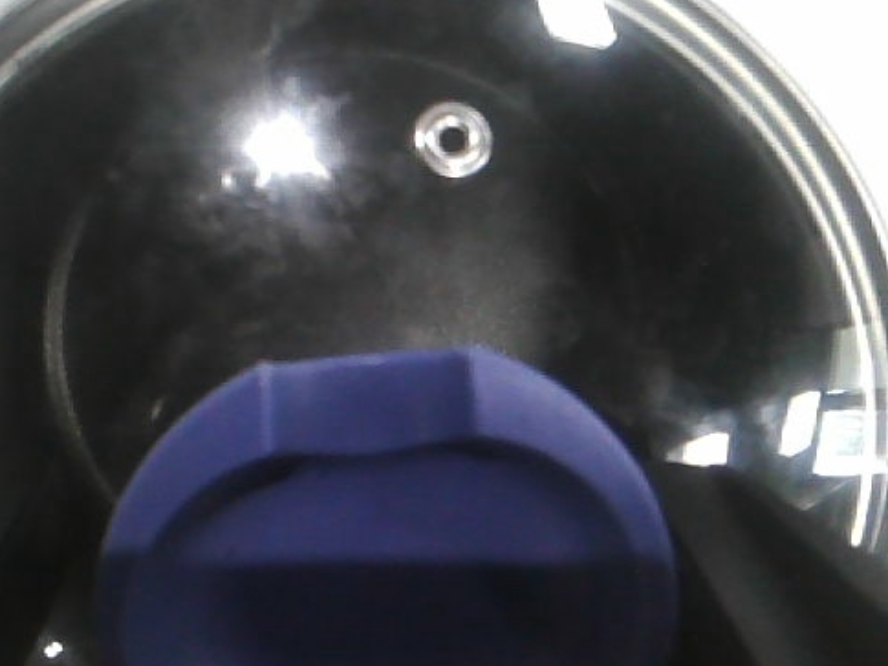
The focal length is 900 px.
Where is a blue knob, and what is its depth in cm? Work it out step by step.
Position in the image: (383, 580)
Opposite edges: (99, 570), (674, 570)
Apparent span = 674 - 99 = 575 px
Actual span ≈ 5.3 cm
Distance = focal length · actual span / apparent span = 900 · 5.3 / 575 = 8.3 cm
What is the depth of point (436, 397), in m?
0.09
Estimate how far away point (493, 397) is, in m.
0.09
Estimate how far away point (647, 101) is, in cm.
14.9
